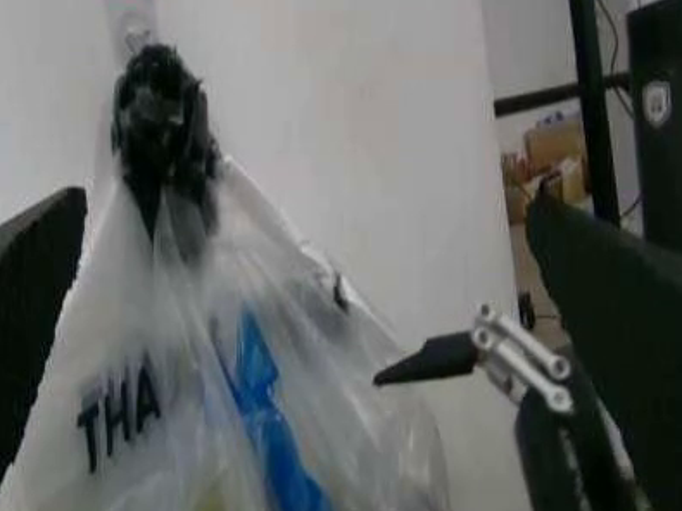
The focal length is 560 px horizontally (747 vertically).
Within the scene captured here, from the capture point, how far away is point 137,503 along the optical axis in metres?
0.348

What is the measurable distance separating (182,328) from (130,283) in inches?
2.06

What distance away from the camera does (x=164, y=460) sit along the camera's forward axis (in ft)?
1.216

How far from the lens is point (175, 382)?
1.263 feet

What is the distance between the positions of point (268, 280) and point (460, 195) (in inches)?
13.31

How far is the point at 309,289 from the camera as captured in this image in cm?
45.2

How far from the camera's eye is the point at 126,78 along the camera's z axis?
14.69 inches

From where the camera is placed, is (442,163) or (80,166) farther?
(442,163)

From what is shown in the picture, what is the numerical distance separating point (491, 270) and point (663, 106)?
27.2 cm

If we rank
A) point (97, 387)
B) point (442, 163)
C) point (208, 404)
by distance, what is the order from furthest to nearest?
point (442, 163) > point (208, 404) > point (97, 387)

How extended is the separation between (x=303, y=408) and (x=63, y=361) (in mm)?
205

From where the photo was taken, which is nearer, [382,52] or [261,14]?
[261,14]

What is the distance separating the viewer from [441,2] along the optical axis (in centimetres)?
69.3

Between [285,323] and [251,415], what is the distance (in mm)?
63

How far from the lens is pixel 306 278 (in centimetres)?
45.0

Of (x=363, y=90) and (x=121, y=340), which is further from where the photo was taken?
(x=363, y=90)

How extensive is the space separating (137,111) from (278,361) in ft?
0.598

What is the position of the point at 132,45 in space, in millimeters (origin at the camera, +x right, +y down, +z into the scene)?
(-156, -117, 395)

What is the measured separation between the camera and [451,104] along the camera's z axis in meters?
0.701

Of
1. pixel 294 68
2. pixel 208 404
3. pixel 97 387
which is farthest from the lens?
pixel 294 68

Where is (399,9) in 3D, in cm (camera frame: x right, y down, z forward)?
(6.4, -20.7, 63.4)

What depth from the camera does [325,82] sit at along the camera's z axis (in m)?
0.546

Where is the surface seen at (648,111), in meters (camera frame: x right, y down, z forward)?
(0.398, -0.144, 0.793)
